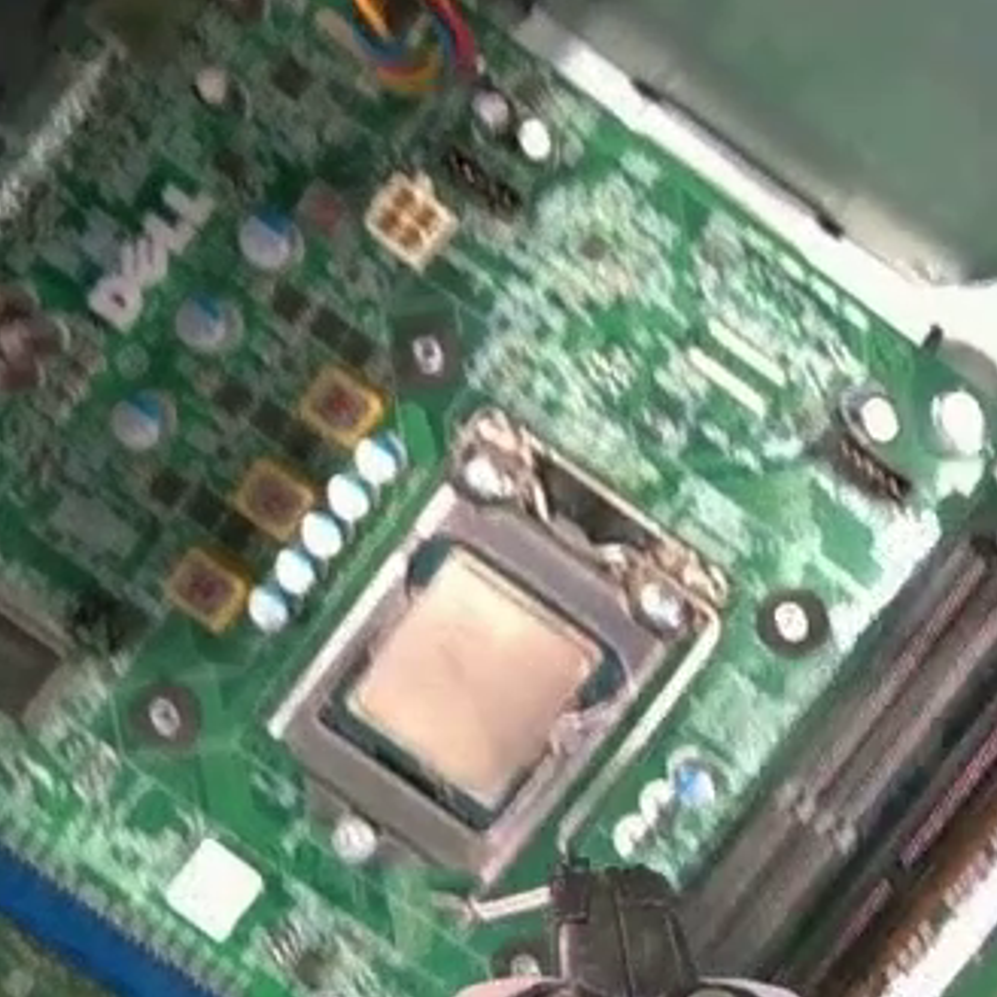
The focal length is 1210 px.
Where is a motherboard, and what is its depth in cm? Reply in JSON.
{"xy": [381, 509], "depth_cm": 19.9}
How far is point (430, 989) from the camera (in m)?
0.206
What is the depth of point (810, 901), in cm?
20.2
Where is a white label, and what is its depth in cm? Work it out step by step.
Position in the image: (138, 265)
Opposite edges: (104, 317), (190, 195)
Apparent span = sqrt((190 - 104)^2 + (317 - 195)^2) = 149 px
Real span ≈ 2.5 cm
Distance = focal length * real span / apparent span = 1210 * 2.5 / 149 = 20.3 cm
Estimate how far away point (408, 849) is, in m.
0.202
